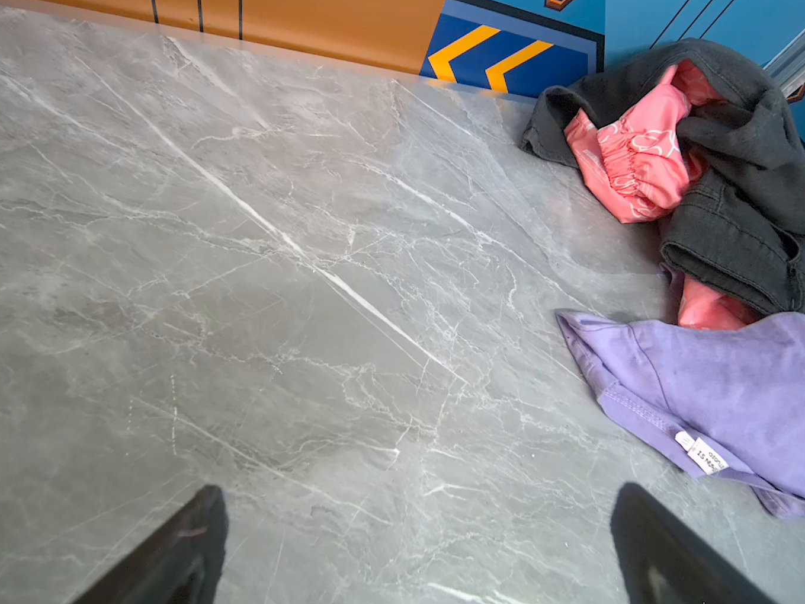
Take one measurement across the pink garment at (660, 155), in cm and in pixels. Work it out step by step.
Physical size ≈ 10.7 cm
Endpoints: (636, 104), (681, 199)
Apparent size = sqrt((681 - 636)^2 + (199 - 104)^2) = 105 px
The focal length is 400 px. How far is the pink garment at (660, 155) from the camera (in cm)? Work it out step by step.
Distance from the camera = focal length * physical size / apparent size = 400 * 10.7 / 105 = 40.8 cm
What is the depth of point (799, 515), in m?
0.344
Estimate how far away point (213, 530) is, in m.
0.085
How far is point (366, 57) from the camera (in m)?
0.464
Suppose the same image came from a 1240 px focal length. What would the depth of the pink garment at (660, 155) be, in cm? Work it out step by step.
Distance from the camera = focal length * physical size / apparent size = 1240 * 10.7 / 105 = 126.4 cm
